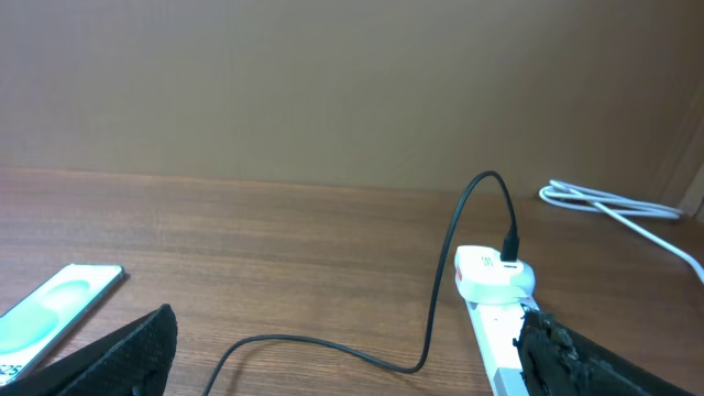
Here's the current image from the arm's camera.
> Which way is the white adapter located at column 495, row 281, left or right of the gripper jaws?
Right.
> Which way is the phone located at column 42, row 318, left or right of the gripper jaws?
Left.
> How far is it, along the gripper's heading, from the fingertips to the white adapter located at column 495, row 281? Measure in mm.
199 mm.
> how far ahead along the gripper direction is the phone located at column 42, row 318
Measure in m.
0.17 m.
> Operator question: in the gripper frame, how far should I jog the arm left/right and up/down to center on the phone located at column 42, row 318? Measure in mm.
Left by 282 mm, down by 165 mm.
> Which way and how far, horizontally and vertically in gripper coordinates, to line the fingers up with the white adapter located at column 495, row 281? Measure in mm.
Right by 136 mm, down by 138 mm.
